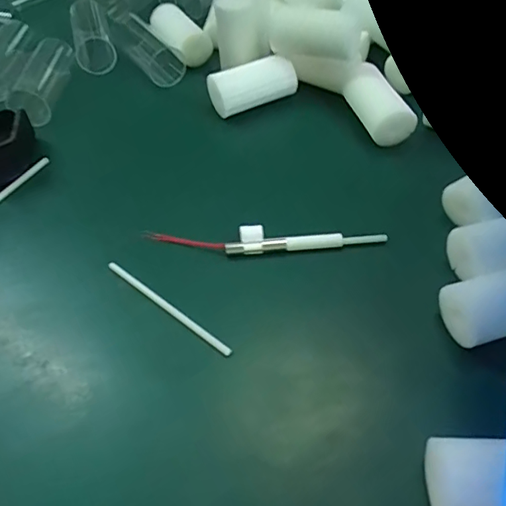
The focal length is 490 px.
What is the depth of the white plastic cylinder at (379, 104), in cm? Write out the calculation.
Opposite edges: (352, 77), (405, 140)
Physical size: about 3.8 cm
Apparent size = sqrt((405 - 352)^2 + (140 - 77)^2) = 82 px
Depth = focal length * physical size / apparent size = 490 * 3.8 / 82 = 22.7 cm
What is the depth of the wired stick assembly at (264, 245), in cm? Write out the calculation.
Opposite edges: (144, 236), (387, 236)
Physical size: about 9.4 cm
Apparent size = 387 - 144 = 243 px
Depth = focal length * physical size / apparent size = 490 * 9.4 / 243 = 19.0 cm
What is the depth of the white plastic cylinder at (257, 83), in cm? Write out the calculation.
Opposite edges: (209, 98), (295, 70)
Physical size: about 4.4 cm
Apparent size = sqrt((295 - 209)^2 + (98 - 70)^2) = 90 px
Depth = focal length * physical size / apparent size = 490 * 4.4 / 90 = 24.0 cm
